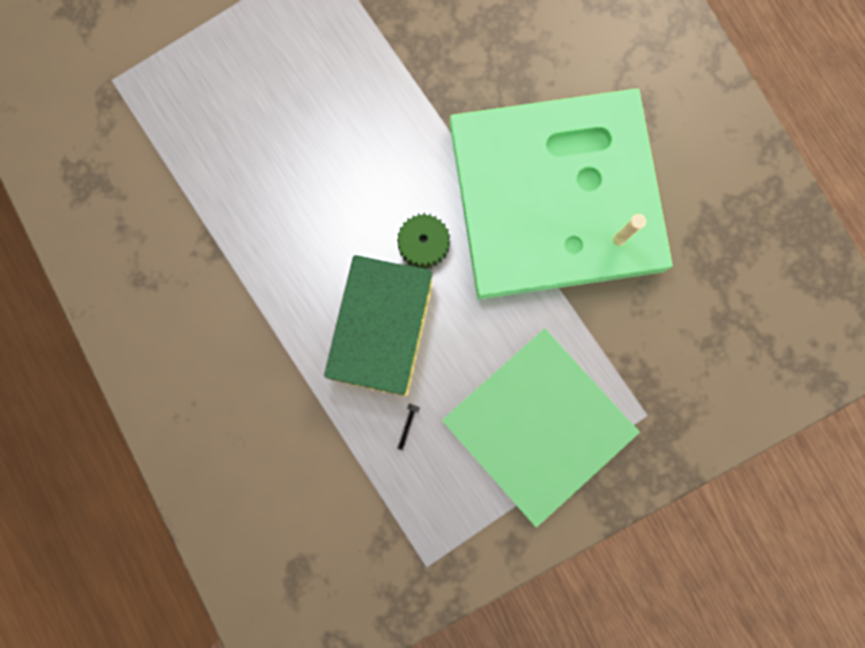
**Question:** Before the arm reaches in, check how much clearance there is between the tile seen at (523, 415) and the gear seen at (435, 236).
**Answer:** ~9.0 centimeters

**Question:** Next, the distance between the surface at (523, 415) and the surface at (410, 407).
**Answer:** ~8.5 centimeters

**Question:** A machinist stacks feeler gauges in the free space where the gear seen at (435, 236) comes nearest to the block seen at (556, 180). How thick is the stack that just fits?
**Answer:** ~1.4 centimeters

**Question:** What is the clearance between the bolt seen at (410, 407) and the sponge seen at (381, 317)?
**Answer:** ~0.6 centimeters

